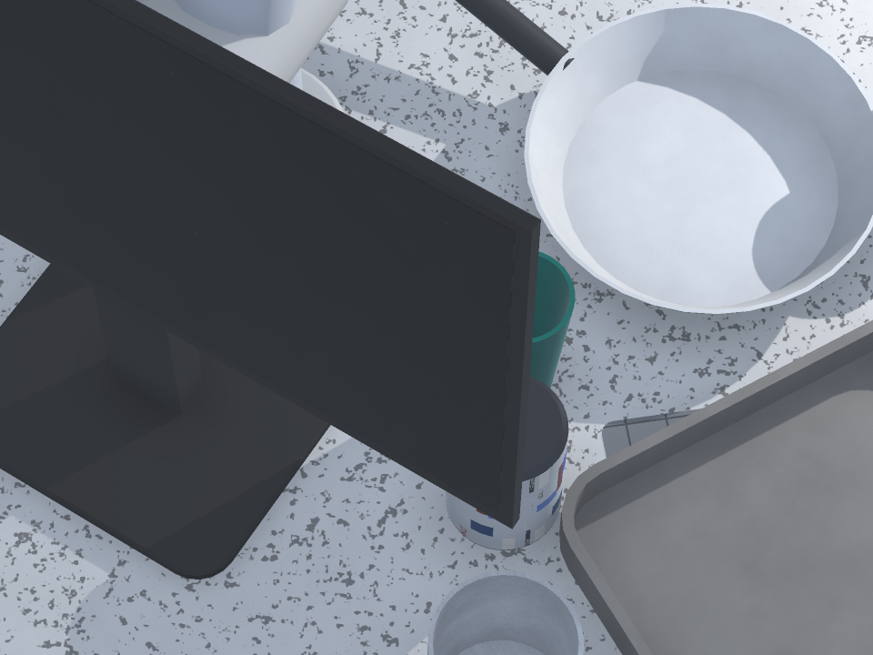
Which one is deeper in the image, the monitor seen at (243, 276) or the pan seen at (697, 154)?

That's the pan.

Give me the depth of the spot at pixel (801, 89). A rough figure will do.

It's roughly 6 feet from the lens.

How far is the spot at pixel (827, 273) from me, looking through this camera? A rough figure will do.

It's roughly 6 feet from the lens.

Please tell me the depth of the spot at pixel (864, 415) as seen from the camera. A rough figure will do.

Roughly 6 feet from the viewpoint.

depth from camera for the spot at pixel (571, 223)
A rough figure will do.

It's roughly 6 feet from the lens.

